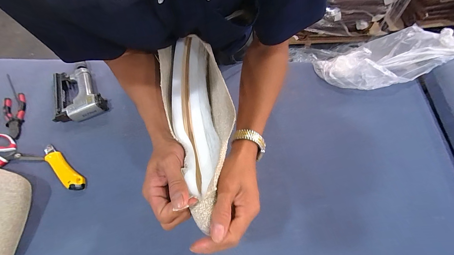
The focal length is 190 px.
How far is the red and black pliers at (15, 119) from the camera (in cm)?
54.9
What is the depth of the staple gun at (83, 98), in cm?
57.1
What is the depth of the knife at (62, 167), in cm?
48.2
